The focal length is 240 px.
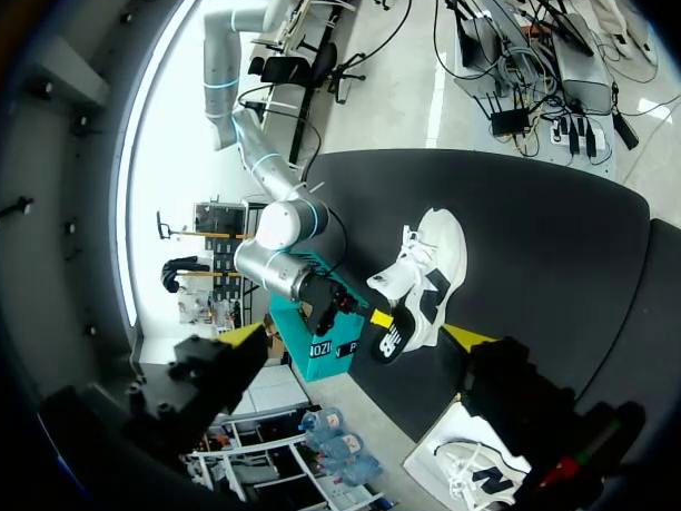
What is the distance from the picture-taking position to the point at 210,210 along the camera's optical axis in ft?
8.265

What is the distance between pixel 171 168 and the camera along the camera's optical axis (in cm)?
229.9

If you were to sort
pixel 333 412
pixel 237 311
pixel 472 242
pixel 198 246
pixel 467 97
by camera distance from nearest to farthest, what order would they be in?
pixel 472 242 → pixel 467 97 → pixel 333 412 → pixel 198 246 → pixel 237 311

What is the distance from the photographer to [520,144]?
74.2 cm

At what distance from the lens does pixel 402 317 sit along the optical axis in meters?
0.423

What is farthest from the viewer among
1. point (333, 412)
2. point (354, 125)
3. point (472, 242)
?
point (333, 412)

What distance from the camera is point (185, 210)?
8.468ft

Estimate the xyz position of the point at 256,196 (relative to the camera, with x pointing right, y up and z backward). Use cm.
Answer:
(-116.7, 80.6, -302.8)

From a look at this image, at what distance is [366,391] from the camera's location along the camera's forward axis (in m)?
0.640

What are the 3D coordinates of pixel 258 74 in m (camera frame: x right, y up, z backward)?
(-0.901, 1.924, -1.837)

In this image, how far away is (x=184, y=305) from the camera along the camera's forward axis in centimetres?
295.8

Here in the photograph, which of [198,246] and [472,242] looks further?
[198,246]

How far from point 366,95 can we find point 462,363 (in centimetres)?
236.6

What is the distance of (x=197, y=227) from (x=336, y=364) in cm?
261.1

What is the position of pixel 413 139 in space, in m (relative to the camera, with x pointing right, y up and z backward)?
(0.503, 0.800, -1.428)

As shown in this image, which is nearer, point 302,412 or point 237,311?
point 302,412

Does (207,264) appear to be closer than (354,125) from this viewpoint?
No

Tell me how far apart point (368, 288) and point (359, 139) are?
1.746 m

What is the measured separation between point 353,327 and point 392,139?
4.896ft

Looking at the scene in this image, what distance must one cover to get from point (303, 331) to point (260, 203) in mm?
2590

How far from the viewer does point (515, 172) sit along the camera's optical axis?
30.1cm

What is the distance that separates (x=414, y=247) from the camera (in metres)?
0.401

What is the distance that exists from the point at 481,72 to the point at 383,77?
1.311 meters
